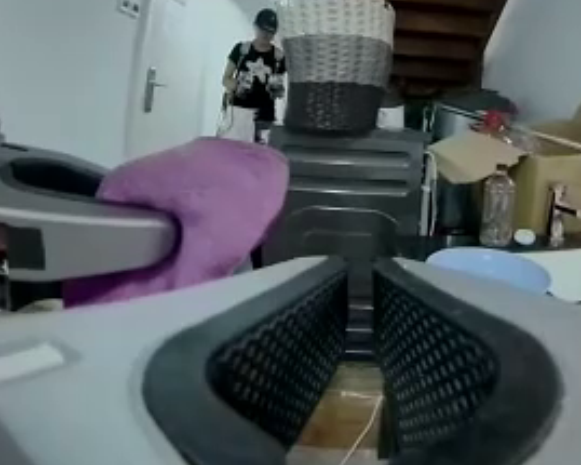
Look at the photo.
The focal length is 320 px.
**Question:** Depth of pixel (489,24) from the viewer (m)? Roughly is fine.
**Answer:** 1.76 m

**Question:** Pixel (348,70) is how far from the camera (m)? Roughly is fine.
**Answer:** 0.83 m

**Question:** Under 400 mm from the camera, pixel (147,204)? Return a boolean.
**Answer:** true

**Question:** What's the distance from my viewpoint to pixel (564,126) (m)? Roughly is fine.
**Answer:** 1.07 m

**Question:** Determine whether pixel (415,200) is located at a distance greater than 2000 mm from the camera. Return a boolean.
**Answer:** false

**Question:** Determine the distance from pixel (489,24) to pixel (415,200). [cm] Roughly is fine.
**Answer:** 188 cm

